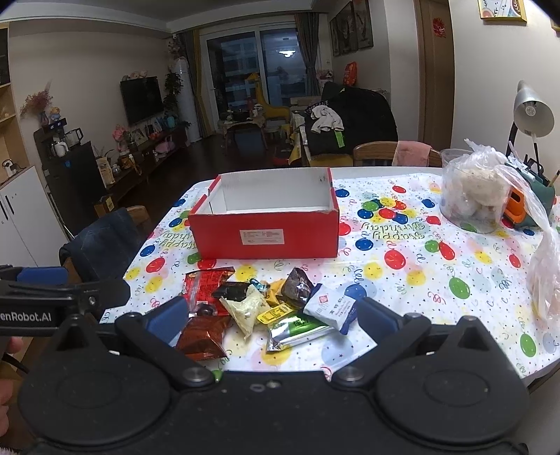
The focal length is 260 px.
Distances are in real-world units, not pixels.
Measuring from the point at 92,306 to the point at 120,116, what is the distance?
3841 mm

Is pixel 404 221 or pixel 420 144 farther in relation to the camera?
pixel 420 144

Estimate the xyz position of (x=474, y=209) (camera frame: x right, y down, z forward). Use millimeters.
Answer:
(485, -71, 494)

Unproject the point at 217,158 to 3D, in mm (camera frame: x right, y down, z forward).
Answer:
(-819, -1139, 3552)

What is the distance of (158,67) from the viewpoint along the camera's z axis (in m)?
3.624

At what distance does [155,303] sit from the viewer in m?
0.451

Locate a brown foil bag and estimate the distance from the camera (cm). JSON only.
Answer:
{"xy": [203, 336], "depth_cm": 31.9}

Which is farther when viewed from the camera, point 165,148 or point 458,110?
point 165,148

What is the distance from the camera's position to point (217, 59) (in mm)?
4176

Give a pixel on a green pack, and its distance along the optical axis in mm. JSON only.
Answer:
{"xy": [297, 329], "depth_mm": 357}

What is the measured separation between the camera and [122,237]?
730mm

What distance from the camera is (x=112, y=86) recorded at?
257.7cm

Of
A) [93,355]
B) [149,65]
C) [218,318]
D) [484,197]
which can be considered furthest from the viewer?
[149,65]

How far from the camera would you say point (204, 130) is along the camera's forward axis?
4.738 meters

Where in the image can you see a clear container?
(469,196)

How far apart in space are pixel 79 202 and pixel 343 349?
2.494m

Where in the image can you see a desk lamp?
(532, 111)

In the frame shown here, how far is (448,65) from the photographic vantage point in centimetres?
166.5

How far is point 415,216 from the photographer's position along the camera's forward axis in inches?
22.91

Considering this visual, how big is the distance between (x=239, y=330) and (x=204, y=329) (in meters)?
0.074

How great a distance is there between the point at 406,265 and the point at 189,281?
0.407 metres
